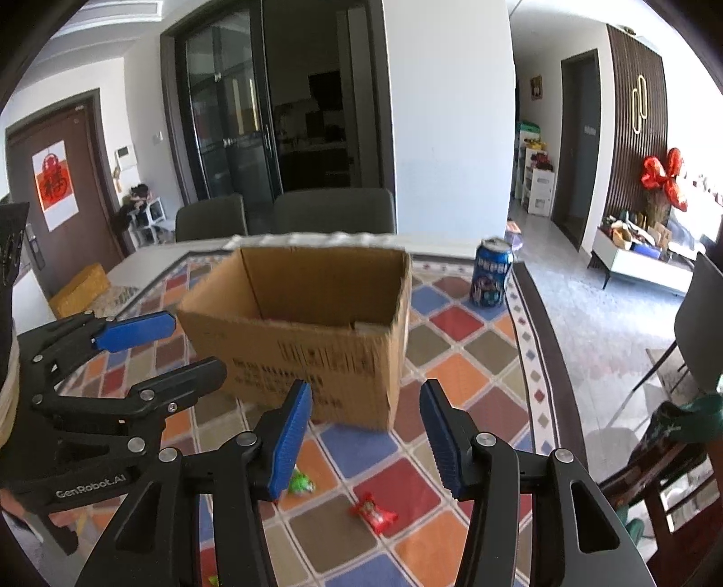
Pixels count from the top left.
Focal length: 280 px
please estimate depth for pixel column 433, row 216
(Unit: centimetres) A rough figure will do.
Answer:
137 centimetres or so.
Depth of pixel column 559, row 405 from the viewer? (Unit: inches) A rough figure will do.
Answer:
Maybe 11 inches.
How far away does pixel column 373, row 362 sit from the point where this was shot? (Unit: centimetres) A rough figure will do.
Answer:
It's roughly 21 centimetres from the lens.
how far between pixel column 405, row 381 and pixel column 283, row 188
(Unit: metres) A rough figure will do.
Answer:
approx 1.61 metres
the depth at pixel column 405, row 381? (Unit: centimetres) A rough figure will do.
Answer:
Pixel column 405, row 381 sits about 34 centimetres away.
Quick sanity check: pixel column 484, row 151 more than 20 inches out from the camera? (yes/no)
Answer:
Yes.
